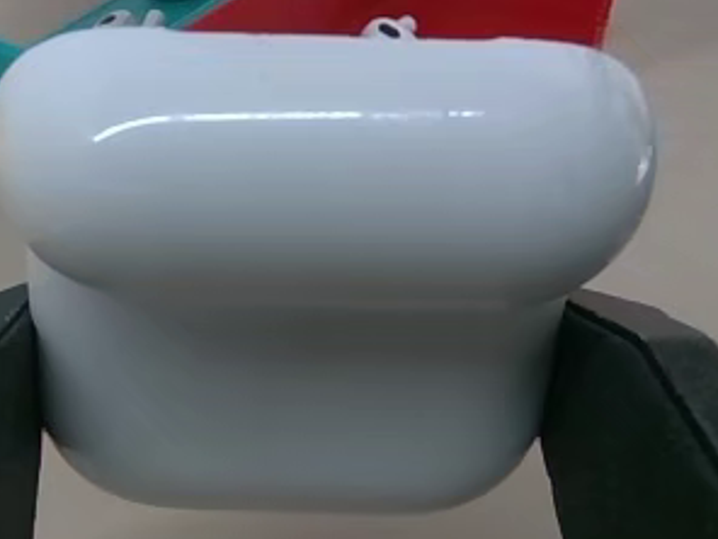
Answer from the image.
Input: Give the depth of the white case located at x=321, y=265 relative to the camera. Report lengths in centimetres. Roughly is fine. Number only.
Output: 7
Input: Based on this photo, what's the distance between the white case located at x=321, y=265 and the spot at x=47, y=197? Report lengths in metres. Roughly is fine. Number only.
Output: 0.02
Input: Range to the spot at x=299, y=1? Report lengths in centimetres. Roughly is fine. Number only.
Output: 27
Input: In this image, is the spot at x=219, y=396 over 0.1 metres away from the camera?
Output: no
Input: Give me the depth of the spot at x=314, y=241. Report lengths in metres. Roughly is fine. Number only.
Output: 0.07
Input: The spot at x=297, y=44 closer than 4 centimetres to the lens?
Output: no
